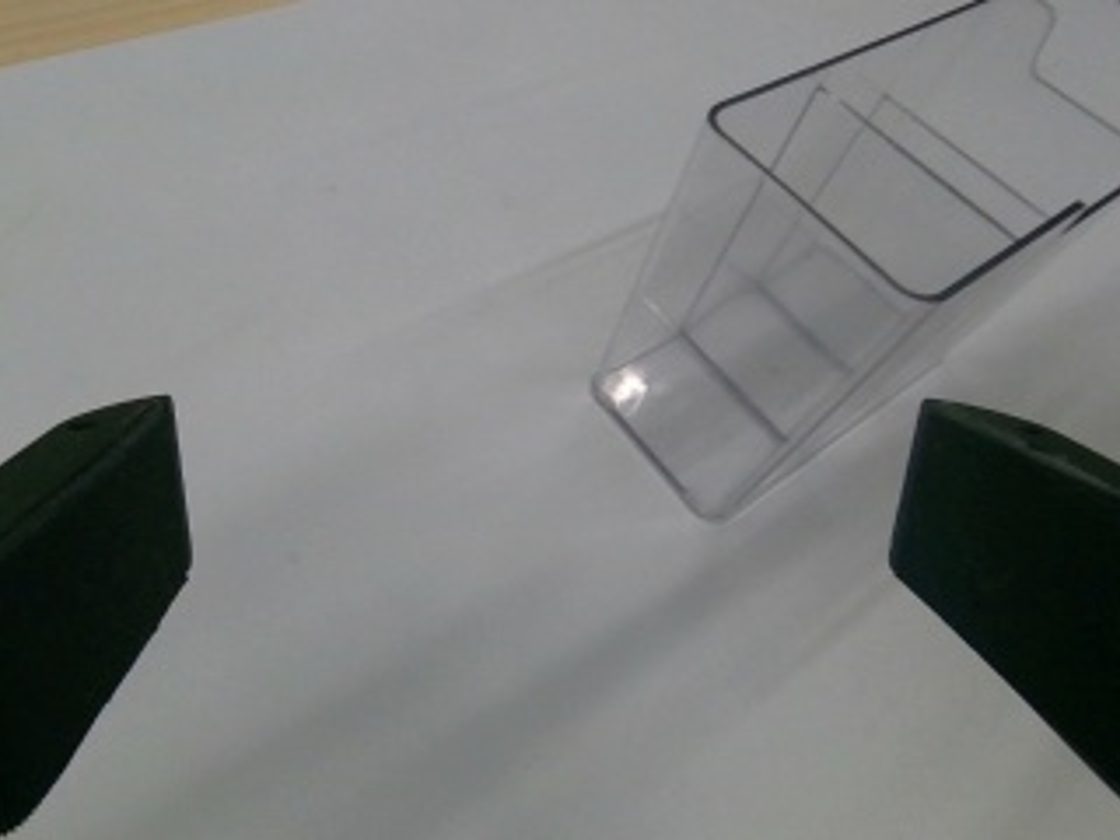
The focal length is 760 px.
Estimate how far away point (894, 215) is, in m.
0.183
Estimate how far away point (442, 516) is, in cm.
21.4
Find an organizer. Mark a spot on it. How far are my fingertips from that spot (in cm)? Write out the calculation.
Where the fingertips would meet: at (558, 434), depth ≈ 11.2 cm
Organizer: at (904, 169), depth ≈ 17.8 cm
Forward = object depth - fingertip depth = 17.8 - 11.2 = 6.6 cm
Right of the fingertips ≈ 8.8 cm
Down from the fingertips ≈ -6.1 cm
Total distance = sqrt(forward^2 + right^2 + down^2) = sqrt(6.6^2 + 8.8^2 + (-6.1)^2) = 12.6 cm
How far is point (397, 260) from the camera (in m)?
0.260
